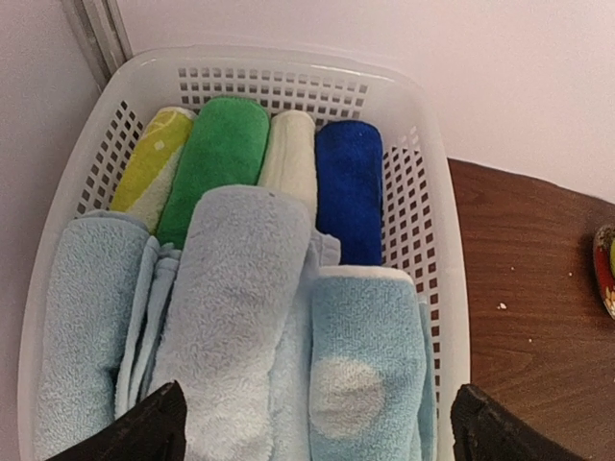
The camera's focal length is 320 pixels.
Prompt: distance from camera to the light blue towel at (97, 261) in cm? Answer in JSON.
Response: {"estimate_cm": 14.9}

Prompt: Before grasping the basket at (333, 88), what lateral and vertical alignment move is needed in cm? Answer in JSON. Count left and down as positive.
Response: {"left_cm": -1.2, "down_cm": -9.9}

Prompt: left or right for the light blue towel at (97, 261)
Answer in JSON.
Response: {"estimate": "left"}

